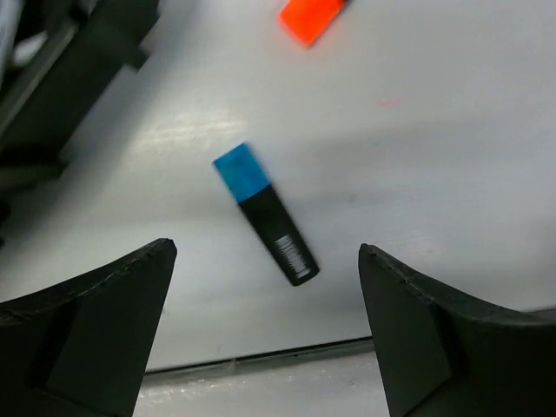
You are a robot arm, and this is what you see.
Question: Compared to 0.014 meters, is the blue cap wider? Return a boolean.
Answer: true

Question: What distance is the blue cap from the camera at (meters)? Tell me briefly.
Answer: The estimated depth of the blue cap from the camera is 0.221 meters.

